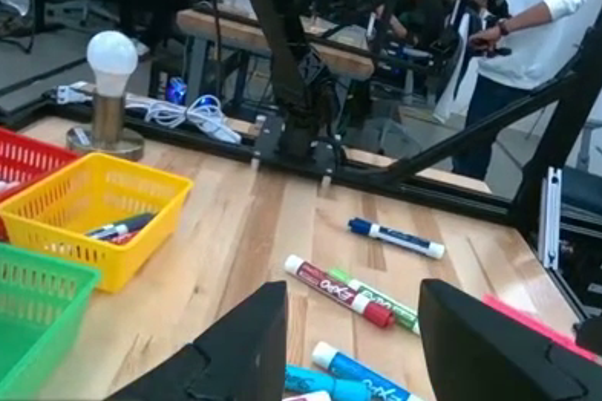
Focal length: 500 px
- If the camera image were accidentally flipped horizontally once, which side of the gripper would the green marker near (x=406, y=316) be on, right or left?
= left
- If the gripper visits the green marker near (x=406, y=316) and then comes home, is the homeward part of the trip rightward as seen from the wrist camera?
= no
